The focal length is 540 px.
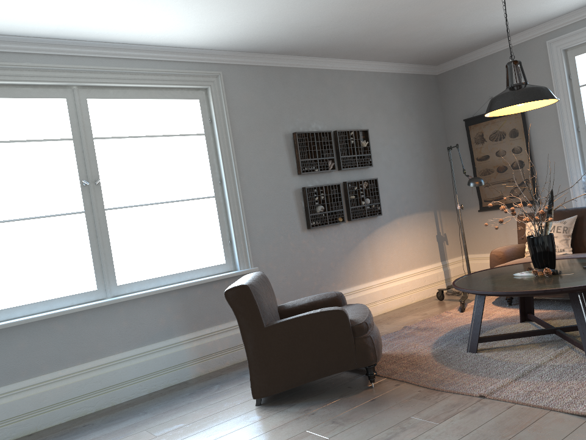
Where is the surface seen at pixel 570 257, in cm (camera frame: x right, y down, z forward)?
(221, 30, 428)

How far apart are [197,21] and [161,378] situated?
277cm

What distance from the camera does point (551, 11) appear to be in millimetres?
5215

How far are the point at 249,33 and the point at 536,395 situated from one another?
3.43m

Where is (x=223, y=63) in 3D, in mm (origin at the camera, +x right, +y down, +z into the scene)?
(-631, -1424, 4919)

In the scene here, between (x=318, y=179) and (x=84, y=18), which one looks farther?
(x=318, y=179)

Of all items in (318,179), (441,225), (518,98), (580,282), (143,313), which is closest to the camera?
(580,282)

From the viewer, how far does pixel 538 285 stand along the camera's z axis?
3409mm

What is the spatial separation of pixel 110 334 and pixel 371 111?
3601mm

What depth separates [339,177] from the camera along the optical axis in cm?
565

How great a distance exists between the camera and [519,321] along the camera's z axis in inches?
176

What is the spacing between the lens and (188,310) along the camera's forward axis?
4.50 m

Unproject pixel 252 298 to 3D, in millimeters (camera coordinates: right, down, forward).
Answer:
(-256, 501, 3452)

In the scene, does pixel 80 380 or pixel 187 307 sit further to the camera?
pixel 187 307

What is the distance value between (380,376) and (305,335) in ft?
2.17

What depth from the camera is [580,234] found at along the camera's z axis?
500 centimetres

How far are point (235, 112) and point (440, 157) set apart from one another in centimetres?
293

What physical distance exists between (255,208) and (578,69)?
3593 mm

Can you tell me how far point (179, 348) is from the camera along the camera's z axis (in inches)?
173

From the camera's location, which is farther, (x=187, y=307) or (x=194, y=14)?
(x=187, y=307)

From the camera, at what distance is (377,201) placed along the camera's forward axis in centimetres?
585

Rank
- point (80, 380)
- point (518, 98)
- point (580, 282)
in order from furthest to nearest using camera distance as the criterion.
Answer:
point (80, 380) > point (518, 98) > point (580, 282)

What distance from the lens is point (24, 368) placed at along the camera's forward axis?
3748 mm
